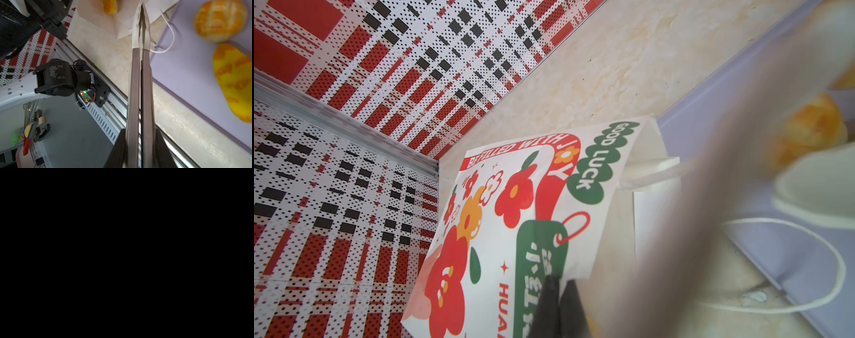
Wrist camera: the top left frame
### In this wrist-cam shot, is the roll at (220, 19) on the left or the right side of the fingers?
Right.

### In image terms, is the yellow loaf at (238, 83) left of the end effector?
No.

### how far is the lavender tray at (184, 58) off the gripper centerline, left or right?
Right by 10.9 cm.

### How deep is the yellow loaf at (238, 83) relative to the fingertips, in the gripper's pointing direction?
9.0 cm.

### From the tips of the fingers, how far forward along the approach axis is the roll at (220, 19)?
14.3 cm.

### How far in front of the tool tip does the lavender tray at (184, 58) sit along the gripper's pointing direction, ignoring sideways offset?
18.1 cm.

